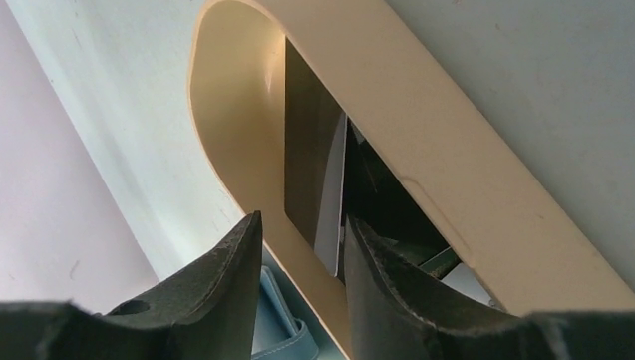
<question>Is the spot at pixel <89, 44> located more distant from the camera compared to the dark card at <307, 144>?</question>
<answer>yes</answer>
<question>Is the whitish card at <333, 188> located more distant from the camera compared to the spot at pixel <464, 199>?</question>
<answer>yes</answer>
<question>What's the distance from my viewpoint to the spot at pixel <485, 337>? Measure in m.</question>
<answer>0.042 m</answer>
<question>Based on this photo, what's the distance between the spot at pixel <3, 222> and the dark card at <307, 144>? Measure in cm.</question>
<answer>77.9 cm</answer>
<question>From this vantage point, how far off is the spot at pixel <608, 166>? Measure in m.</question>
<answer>0.109 m</answer>
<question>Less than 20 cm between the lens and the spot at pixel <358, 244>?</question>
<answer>yes</answer>
